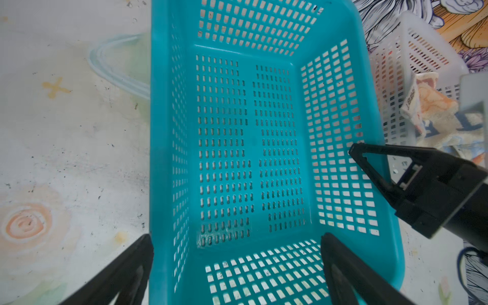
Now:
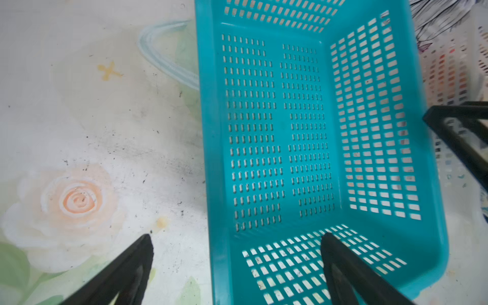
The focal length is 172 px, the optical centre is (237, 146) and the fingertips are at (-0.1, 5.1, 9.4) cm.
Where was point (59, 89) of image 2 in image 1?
out of view
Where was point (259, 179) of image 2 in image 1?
[228, 192]
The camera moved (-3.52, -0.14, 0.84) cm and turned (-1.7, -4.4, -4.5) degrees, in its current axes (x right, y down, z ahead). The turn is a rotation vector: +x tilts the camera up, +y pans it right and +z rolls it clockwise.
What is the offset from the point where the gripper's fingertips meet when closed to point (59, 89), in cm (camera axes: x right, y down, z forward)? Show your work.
Same point in image 1: out of view, so can't triangulate
Estimated depth ≈ 17.7 cm
Right of the camera ≈ -18.5 cm
Down from the camera ≈ -5.5 cm
From the fingertips = (right, down, depth) − fingertips = (-18.5, -5.5, 17.7) − (-0.1, 5.1, 9.4) = (-18.4, -10.6, 8.3) cm
If I closed now, would that point be between the fingertips? no
